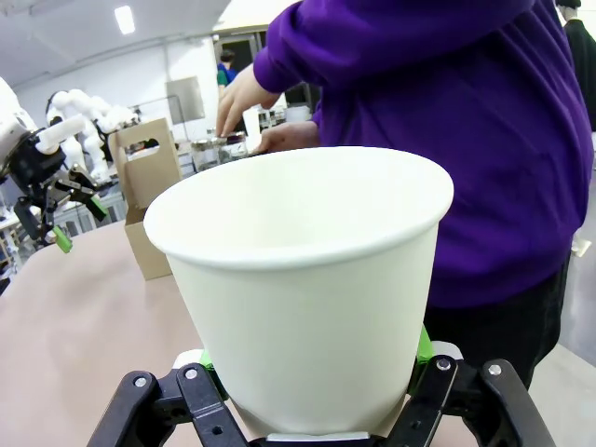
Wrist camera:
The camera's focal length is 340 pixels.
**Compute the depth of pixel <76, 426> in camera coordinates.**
Roughly 0.22 meters

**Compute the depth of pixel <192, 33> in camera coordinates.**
Roughly 5.16 meters

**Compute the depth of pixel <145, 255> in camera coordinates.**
Roughly 0.46 meters

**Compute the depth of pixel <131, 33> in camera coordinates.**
Roughly 4.18 meters

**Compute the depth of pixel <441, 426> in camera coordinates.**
Roughly 0.19 meters

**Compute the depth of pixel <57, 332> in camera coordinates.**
Roughly 0.37 meters

